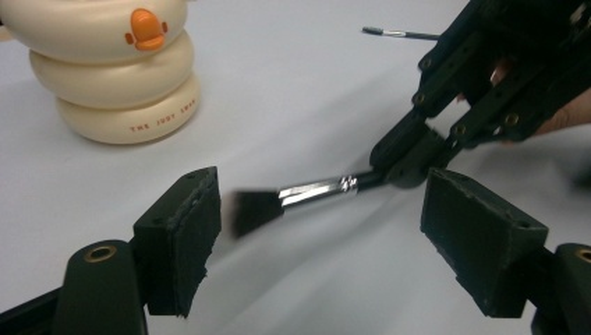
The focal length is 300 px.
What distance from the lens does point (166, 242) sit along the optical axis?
0.067m

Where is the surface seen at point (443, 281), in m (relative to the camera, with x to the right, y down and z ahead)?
(0.090, 0.069, 0.183)

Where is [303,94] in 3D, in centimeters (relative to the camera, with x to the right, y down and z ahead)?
(0.7, -7.1, 29.5)

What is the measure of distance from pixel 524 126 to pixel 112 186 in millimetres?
244

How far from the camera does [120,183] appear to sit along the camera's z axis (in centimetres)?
20.6

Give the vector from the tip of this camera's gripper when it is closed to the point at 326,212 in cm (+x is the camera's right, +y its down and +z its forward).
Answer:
(1.2, 2.3, 9.4)

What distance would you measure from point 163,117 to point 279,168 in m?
0.091

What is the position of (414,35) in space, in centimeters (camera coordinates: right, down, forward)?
(15.7, -17.4, 39.7)

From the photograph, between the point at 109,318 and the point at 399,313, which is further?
the point at 399,313

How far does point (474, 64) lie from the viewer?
166 millimetres

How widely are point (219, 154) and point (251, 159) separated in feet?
0.082

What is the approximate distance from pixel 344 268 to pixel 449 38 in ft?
0.485

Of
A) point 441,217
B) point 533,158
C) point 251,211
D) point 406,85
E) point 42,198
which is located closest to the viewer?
point 441,217

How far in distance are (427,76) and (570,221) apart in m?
0.162

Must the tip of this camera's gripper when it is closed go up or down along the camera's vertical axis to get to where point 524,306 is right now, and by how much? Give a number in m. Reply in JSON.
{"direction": "down", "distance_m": 0.025}

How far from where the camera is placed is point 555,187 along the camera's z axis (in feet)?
0.802

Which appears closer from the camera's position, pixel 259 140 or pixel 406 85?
pixel 259 140

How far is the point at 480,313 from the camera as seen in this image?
17.2 cm

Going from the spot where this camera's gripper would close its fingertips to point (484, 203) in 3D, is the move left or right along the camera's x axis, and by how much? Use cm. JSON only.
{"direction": "right", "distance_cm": 3.7}

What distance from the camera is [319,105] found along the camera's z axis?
285mm

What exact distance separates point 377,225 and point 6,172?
25.3 cm

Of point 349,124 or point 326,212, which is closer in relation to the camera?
point 326,212

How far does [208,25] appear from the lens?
0.370m

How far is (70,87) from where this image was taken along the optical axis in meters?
0.181

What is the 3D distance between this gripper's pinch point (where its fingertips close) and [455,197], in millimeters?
46

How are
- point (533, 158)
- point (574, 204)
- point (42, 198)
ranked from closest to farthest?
1. point (42, 198)
2. point (574, 204)
3. point (533, 158)

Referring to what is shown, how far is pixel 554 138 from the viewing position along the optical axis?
0.285 m
